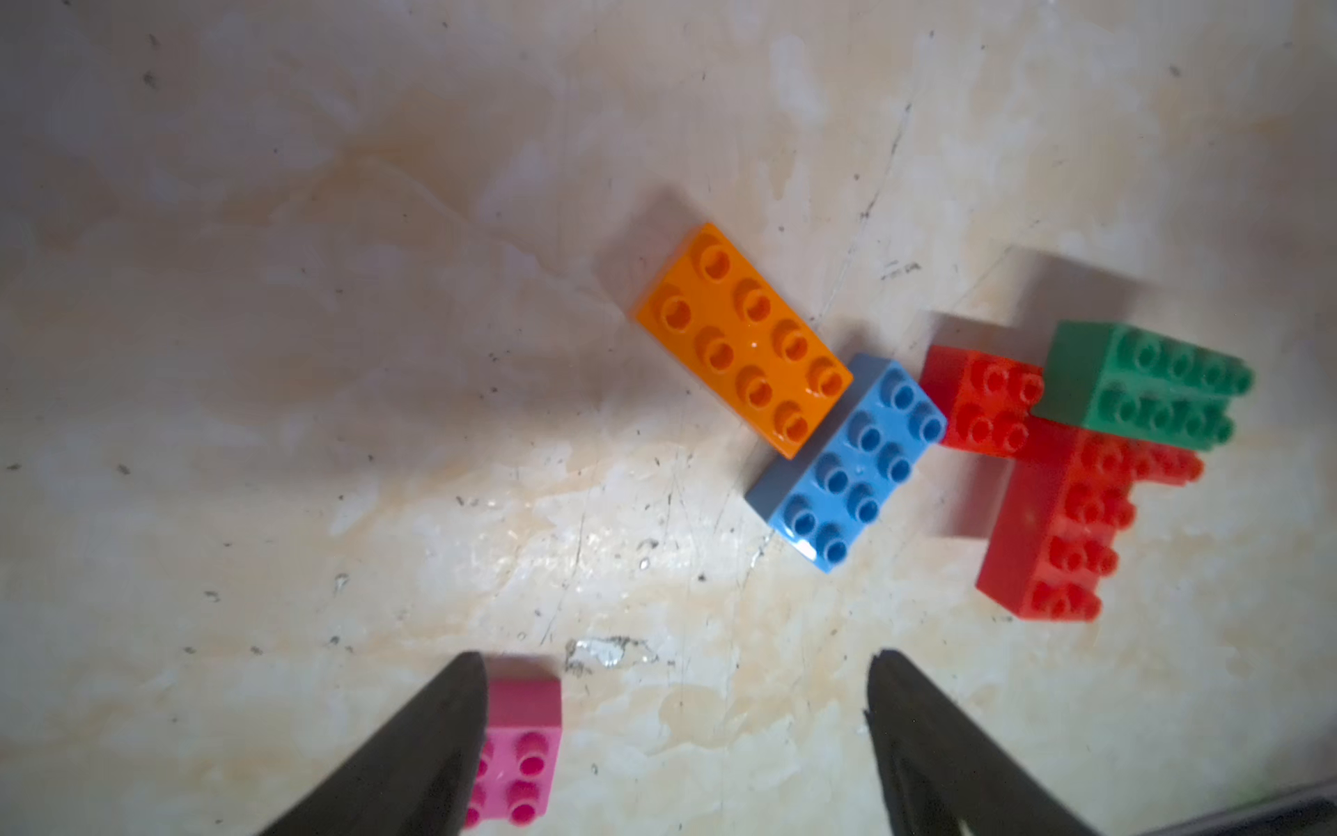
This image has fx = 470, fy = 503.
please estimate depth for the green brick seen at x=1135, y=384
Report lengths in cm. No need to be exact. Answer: 15 centimetres
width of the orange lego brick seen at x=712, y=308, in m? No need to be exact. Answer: 0.03 metres
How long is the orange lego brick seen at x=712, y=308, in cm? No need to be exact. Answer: 6 centimetres
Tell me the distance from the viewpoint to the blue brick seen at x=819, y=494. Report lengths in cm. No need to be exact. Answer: 15 centimetres
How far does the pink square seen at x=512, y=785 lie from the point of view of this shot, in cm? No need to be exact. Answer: 14 centimetres
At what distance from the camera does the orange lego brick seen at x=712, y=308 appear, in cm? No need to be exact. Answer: 13 centimetres
